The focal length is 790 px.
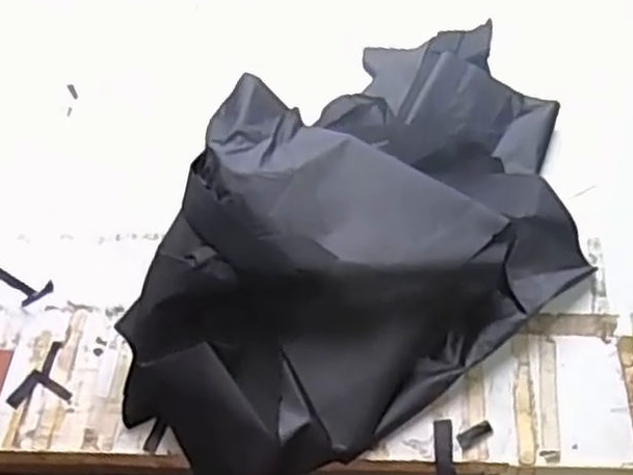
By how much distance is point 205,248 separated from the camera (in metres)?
0.435

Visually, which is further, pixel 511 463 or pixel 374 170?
pixel 374 170

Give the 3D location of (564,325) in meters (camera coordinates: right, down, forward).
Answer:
(0.146, 0.052, 0.454)

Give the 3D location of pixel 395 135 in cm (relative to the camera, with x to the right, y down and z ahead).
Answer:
(5.0, -6.4, 49.5)

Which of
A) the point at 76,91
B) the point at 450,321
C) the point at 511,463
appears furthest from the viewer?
the point at 76,91

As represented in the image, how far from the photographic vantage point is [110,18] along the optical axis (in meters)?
0.648

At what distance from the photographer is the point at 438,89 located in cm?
52.5

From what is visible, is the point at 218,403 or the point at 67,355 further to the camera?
the point at 67,355

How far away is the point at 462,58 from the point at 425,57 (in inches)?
1.13

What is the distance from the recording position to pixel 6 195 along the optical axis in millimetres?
555

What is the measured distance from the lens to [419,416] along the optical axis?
43.3cm

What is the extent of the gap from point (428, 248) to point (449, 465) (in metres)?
0.118

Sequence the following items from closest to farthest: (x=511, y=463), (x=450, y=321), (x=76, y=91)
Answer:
(x=511, y=463) → (x=450, y=321) → (x=76, y=91)

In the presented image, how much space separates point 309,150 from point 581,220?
0.587 feet

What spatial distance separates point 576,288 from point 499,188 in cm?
7.6

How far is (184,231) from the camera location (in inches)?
17.86

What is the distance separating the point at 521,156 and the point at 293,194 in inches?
6.37

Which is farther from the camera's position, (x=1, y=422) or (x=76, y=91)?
(x=76, y=91)

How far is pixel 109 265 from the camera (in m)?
0.512

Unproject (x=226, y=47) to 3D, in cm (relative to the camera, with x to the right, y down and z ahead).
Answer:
(-6.9, -14.7, 61.7)

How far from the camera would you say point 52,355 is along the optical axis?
0.480m

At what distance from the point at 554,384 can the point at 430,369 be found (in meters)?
0.070

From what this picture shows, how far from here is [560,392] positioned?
0.431 metres
